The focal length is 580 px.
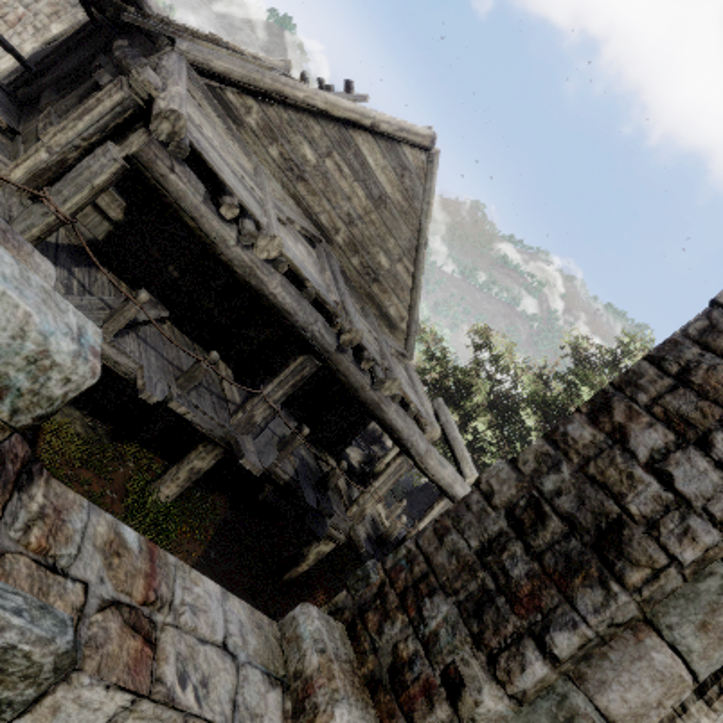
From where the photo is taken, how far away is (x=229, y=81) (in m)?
8.94

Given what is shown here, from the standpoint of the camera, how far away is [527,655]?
3.89 metres

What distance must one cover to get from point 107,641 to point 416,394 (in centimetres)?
1091

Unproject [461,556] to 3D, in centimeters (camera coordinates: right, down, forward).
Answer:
(73, 143, 451)

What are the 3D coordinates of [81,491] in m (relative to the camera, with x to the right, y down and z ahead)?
(-4.25, 1.93, 8.71)

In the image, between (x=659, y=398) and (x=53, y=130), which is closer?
(x=659, y=398)

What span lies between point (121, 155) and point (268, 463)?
5.46 metres

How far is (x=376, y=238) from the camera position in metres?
11.9

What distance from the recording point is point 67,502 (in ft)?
9.83

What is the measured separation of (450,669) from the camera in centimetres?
408

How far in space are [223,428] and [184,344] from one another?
1913 millimetres

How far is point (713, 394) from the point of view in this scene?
4.25 meters

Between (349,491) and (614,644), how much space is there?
1104 cm

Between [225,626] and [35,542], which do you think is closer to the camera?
[35,542]

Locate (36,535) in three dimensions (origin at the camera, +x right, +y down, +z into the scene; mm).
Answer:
(-1557, 817, 2761)

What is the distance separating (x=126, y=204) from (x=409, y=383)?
723 cm

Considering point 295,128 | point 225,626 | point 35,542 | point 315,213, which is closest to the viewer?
point 35,542

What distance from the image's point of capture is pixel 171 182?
7.04 metres

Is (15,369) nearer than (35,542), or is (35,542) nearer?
(15,369)

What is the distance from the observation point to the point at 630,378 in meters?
4.66

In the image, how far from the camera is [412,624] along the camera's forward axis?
4391mm

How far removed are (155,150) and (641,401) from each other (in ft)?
19.5

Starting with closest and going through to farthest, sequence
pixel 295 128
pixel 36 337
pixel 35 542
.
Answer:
pixel 36 337
pixel 35 542
pixel 295 128
